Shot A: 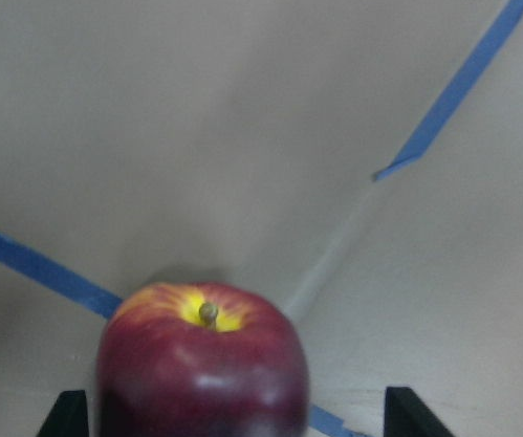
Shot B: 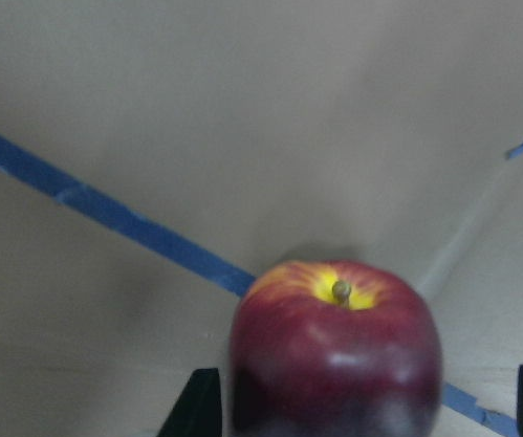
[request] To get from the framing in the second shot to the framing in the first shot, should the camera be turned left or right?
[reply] right
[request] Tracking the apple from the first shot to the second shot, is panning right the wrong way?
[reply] no
